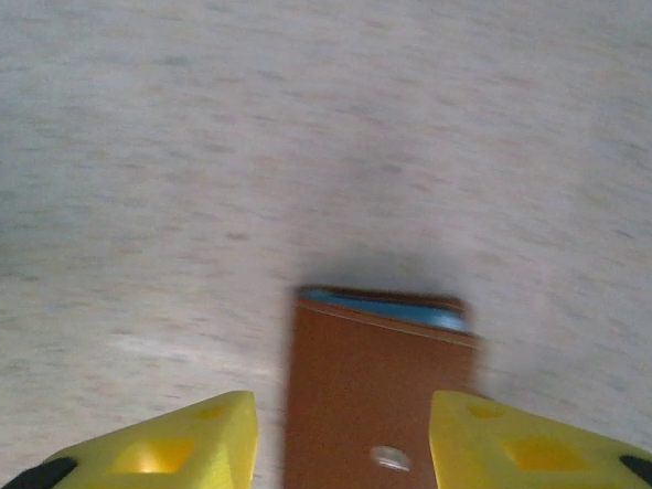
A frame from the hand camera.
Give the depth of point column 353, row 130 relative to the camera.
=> ~17.4 cm
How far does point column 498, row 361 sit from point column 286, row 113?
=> ~13.7 cm
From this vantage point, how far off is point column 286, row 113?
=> ~17.5 cm
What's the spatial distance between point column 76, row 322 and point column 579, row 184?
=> ~22.5 cm
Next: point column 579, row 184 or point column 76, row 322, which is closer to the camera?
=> point column 579, row 184
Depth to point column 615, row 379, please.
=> ~18.0 cm
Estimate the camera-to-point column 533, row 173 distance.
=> ~17.0 cm
